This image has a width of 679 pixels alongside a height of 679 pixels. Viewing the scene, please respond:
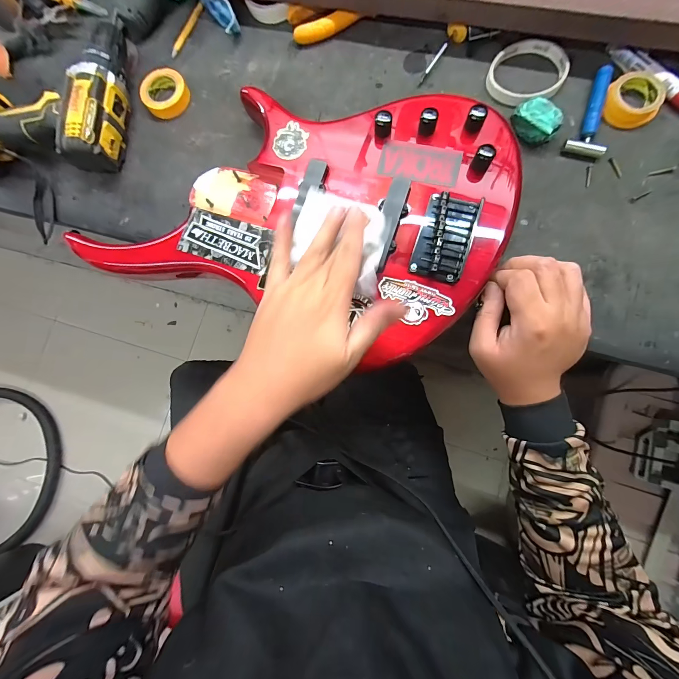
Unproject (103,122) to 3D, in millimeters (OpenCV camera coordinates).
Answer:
(-285, -262, 357)

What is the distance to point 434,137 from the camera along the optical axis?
1.005 ft

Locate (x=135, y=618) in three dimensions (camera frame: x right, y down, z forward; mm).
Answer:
(-168, 230, 244)

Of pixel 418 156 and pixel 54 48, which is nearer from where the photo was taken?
pixel 418 156

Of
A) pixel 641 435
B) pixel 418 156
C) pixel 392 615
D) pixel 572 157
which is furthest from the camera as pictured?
pixel 641 435

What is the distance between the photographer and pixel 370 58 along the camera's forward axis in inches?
14.97

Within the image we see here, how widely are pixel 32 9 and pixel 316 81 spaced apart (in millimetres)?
448

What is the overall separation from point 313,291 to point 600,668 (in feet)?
1.212

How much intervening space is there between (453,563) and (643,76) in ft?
1.849

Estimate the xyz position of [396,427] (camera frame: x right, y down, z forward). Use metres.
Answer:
(0.089, 0.139, 0.464)

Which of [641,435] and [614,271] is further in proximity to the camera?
[641,435]

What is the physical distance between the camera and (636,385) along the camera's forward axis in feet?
2.015

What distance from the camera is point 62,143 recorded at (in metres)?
0.349

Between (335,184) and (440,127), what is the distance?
12.2cm

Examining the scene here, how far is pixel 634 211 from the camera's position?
322mm

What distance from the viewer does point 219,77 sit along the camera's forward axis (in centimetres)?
39.9

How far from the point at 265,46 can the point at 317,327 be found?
1.395ft

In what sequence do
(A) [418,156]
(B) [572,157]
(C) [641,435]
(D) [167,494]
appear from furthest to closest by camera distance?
(C) [641,435] → (B) [572,157] → (A) [418,156] → (D) [167,494]

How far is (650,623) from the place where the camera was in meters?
0.271

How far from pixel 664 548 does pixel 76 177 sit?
4.003 ft

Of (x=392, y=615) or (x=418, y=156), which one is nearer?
(x=392, y=615)

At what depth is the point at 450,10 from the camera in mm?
337

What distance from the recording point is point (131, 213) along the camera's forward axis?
0.387 metres
